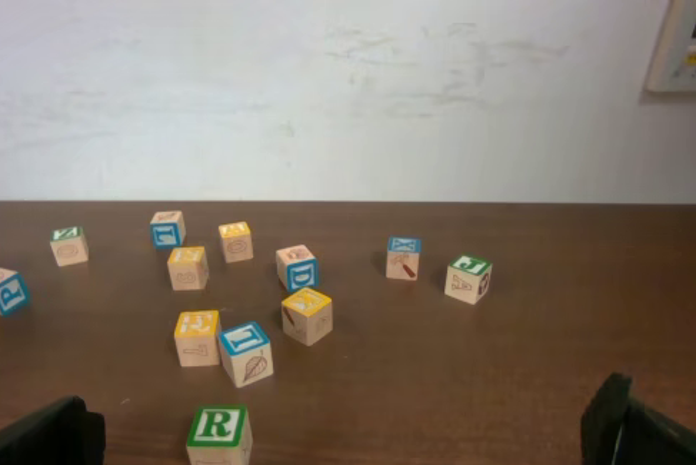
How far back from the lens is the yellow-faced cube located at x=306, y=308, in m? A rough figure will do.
roughly 0.37 metres
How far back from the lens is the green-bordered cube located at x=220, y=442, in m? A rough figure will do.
roughly 0.26 metres
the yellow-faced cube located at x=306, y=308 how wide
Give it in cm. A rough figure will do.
roughly 4 centimetres
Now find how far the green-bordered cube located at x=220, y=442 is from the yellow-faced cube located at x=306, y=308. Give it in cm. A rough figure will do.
roughly 13 centimetres
